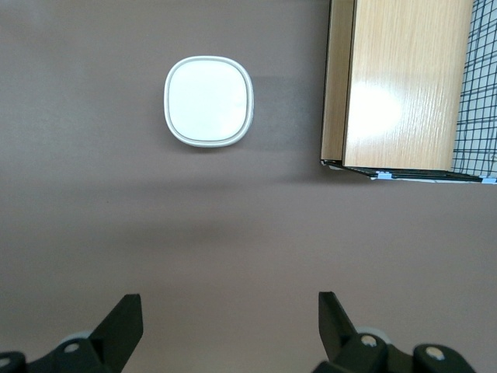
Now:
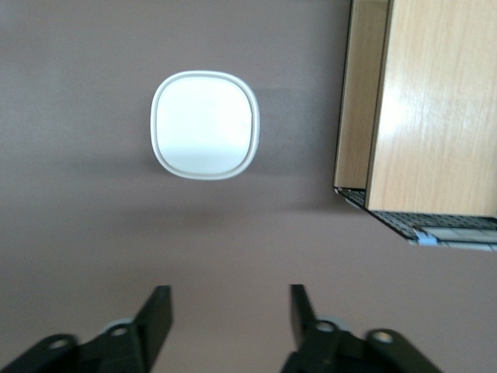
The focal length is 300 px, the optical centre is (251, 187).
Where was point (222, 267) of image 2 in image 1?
[224, 235]
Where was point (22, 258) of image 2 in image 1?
[49, 229]
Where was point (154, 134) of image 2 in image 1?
[167, 108]
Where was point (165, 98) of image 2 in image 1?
[176, 77]
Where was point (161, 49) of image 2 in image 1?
[170, 44]
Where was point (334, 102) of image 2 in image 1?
[318, 87]
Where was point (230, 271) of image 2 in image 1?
[231, 238]
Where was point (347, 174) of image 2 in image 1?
[331, 148]
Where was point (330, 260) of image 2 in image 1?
[320, 227]
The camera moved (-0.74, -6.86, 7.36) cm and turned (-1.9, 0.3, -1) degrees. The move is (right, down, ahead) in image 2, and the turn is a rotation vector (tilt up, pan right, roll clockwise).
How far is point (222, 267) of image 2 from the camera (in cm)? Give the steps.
Same point in image 1: (224, 235)
Lens distortion: small
Without the rotation = (224, 235) rotated by (1.9, -0.3, 1) degrees = (222, 224)
Disparity in y = 224 - 267 = -43 px
Pixels from centre = 224 - 187 = 37 px
Depth = (focal length · move down - pixels from centre · move ahead) / disparity = (300 · (-6.86) - 37 · 7.36) / (-43) = (-2058 - 272.32) / (-43) = -2330.32 / (-43) = 54.2 cm
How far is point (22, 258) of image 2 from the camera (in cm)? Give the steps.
Same point in image 1: (49, 229)
Lens distortion: small
Without the rotation = (49, 229) rotated by (1.9, -0.3, 1) degrees = (47, 215)
Disparity in y = 215 - 258 = -43 px
Pixels from centre = 215 - 187 = 28 px
Depth = (focal length · move down - pixels from centre · move ahead) / disparity = (300 · (-6.86) - 28 · 7.36) / (-43) = (-2058 - 206.08) / (-43) = -2264.08 / (-43) = 52.7 cm
